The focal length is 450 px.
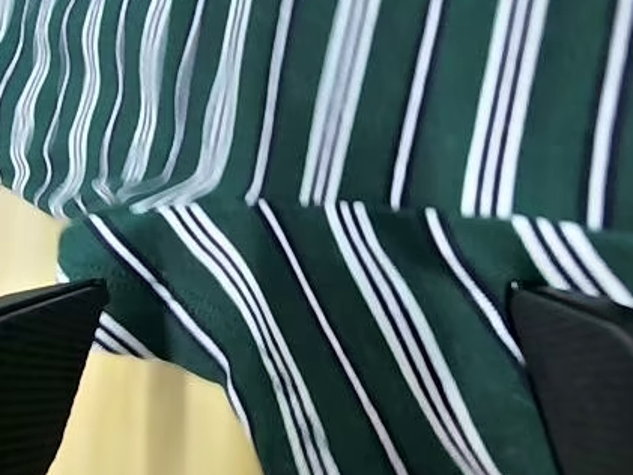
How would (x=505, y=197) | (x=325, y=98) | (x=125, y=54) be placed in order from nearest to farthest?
1. (x=505, y=197)
2. (x=325, y=98)
3. (x=125, y=54)

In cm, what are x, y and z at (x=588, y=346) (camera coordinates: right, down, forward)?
(3.9, 1.6, 6.7)

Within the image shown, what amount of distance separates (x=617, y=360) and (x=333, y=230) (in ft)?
0.18

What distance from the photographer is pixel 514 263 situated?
0.273ft

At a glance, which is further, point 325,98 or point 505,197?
point 325,98

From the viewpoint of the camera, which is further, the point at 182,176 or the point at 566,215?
the point at 182,176

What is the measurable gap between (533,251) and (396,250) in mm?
24

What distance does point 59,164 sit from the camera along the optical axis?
0.17 m

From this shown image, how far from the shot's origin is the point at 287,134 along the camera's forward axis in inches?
4.79

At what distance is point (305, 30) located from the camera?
5.04 inches

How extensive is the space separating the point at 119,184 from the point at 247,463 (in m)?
0.10

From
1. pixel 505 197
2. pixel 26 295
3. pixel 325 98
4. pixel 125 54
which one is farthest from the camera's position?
pixel 125 54

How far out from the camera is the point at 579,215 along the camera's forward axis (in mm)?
88

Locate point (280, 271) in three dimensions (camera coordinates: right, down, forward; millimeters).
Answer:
(-8, 8, 103)

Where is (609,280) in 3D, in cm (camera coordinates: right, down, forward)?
(4.8, 0.7, 7.8)

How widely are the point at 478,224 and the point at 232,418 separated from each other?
81 millimetres

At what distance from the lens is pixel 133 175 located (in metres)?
0.15

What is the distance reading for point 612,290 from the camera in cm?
7.7

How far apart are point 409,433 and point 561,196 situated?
2.16 inches

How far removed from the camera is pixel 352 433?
0.09 metres

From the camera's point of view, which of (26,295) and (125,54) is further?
(125,54)

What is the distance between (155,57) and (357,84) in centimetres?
7.9

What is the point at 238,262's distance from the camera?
10.8 cm
